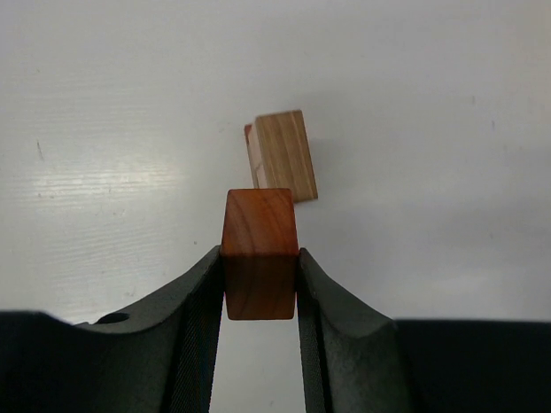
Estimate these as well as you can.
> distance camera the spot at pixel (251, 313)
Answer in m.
About 0.151 metres
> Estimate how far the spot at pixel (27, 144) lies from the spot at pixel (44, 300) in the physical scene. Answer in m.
About 0.140 metres
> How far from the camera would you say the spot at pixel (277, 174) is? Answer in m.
About 0.221 metres
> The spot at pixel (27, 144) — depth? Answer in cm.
About 30.6 centimetres
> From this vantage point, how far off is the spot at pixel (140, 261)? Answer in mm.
About 321 millimetres
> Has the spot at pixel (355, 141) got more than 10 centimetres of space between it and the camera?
Yes
